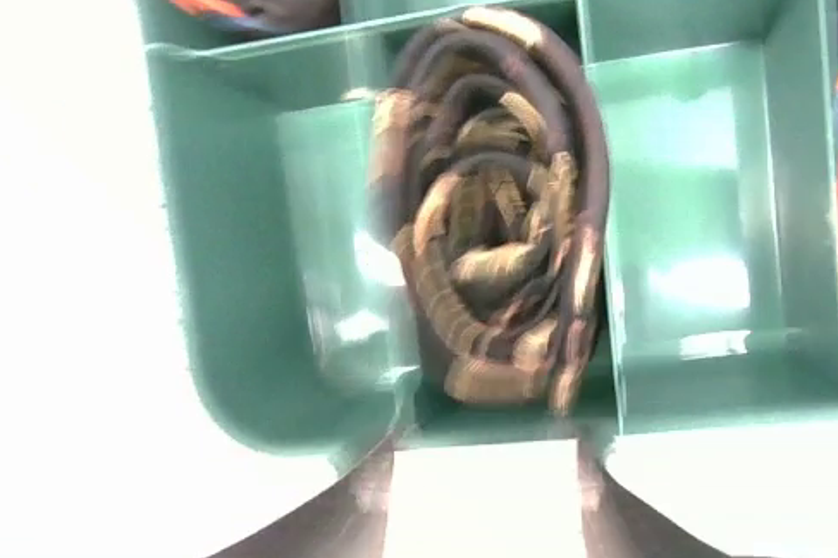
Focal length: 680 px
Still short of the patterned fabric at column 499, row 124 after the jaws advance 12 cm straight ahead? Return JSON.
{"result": false}
